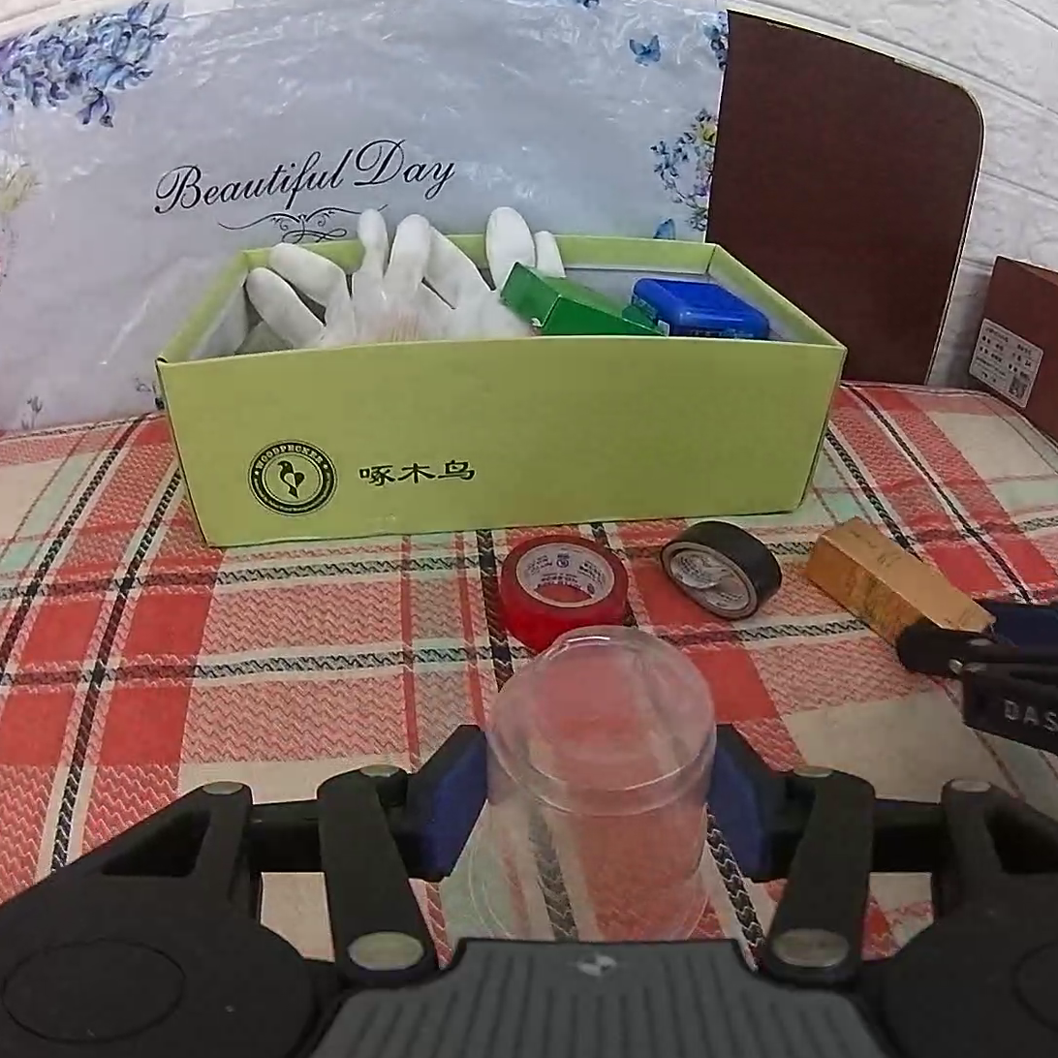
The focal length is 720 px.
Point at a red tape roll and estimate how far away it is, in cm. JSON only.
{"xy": [564, 584], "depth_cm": 26.2}
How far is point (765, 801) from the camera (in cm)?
10.4
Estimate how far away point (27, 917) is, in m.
0.05
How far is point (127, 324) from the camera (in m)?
0.35
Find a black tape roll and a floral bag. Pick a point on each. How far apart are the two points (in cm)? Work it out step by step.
Black tape roll: at (721, 572), depth ≈ 27.2 cm
Floral bag: at (326, 172), depth ≈ 33.2 cm
Difference across the image ≈ 29.1 cm
Depth difference = 33.2 - 27.2 = 6.0 cm
Distance = sqrt(difference across the image^2 + depth difference^2) = sqrt(29.1^2 + 6.0^2) = 29.7 cm
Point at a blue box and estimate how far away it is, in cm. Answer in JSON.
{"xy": [700, 308], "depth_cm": 32.6}
